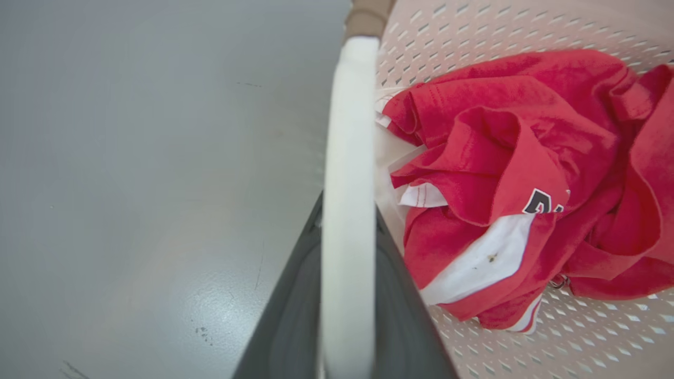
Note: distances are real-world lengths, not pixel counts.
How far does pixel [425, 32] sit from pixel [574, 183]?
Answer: 131 millimetres
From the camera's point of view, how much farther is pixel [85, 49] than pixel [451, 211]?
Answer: 32 millimetres
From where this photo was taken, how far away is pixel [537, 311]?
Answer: 186 millimetres
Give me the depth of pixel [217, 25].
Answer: 198 millimetres
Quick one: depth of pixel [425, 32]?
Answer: 141 millimetres
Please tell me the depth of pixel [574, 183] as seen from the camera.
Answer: 155 millimetres
